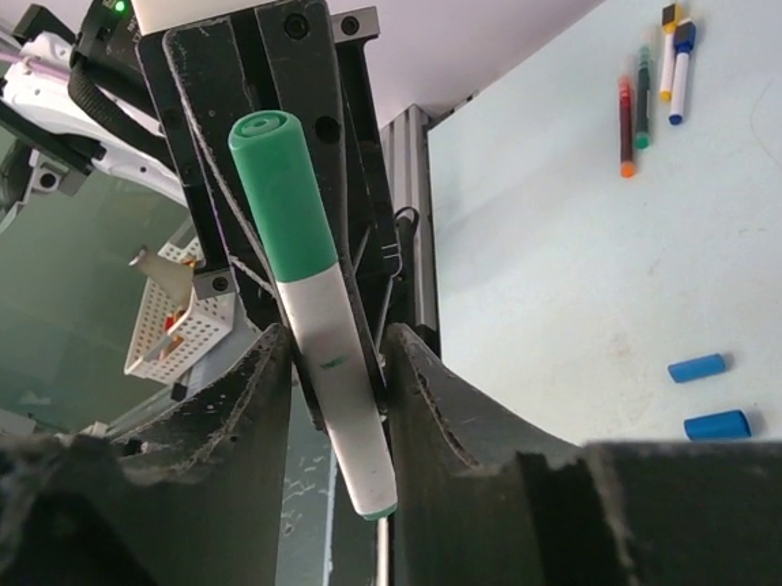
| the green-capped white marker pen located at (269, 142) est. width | 1.2 centimeters |
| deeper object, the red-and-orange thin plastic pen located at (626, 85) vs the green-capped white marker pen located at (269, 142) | the red-and-orange thin plastic pen |
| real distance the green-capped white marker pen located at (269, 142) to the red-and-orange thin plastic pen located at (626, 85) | 53.9 centimeters |
